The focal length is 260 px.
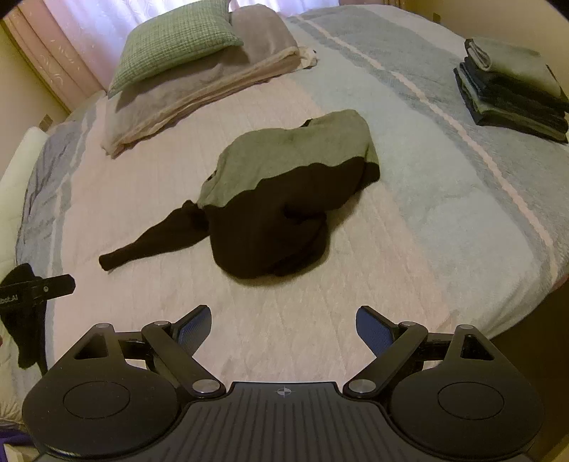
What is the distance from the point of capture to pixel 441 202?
0.418m

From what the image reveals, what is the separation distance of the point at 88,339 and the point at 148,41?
0.931 metres

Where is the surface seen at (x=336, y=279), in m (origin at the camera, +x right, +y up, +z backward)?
(0.079, -0.051, -0.407)

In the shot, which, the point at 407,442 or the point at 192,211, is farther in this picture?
the point at 192,211

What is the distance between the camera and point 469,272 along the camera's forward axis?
356mm

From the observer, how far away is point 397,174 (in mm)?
463

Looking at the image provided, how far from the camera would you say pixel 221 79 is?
0.671 meters

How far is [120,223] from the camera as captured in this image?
605mm

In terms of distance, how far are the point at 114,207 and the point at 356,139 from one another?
0.666m

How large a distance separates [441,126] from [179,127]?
73.5cm

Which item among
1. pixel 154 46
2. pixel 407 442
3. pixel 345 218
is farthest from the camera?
pixel 154 46

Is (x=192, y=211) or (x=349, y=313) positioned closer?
(x=349, y=313)

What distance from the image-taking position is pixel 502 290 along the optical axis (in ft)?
1.070

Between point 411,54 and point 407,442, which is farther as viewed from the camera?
point 411,54

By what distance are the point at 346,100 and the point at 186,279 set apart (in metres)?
0.574

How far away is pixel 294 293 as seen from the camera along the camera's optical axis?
0.413 metres

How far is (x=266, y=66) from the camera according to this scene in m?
0.656

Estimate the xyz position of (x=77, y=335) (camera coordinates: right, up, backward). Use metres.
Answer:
(-0.536, -0.226, -0.488)

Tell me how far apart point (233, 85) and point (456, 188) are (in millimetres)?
679

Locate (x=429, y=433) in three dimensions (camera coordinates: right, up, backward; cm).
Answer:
(2.9, -3.8, -3.8)

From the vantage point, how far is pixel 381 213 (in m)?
0.437

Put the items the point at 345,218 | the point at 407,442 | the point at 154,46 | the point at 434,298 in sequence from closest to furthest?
the point at 407,442, the point at 434,298, the point at 345,218, the point at 154,46

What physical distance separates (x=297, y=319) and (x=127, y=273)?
0.407 metres
